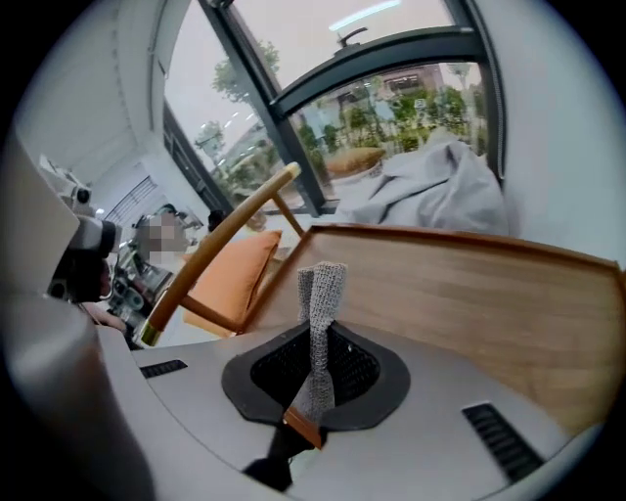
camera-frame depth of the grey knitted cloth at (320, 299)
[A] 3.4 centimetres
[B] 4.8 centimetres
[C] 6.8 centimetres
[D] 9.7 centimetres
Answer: [D] 9.7 centimetres
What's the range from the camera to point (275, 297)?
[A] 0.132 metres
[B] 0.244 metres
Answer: [B] 0.244 metres
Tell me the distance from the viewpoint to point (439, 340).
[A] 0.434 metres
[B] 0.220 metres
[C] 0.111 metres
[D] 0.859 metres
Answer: [C] 0.111 metres
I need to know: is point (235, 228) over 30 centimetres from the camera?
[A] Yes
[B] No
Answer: [B] No
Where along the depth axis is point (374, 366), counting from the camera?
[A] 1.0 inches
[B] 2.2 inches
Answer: [B] 2.2 inches
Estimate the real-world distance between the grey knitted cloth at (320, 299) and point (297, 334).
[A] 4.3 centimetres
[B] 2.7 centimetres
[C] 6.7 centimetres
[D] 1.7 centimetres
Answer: [B] 2.7 centimetres
